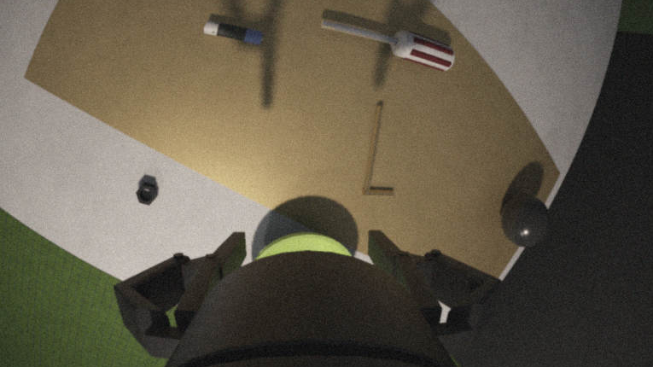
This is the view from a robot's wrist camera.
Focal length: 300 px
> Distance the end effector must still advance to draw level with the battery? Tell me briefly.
5.3 centimetres along the approach axis.
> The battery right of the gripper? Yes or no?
No
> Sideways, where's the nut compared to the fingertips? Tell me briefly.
Should be 13.7 centimetres left.
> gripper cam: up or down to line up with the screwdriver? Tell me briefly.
Nudge it up.
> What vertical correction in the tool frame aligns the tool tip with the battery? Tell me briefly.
I'd say 14.0 centimetres up.
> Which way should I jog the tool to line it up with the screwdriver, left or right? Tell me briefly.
Right, I think.
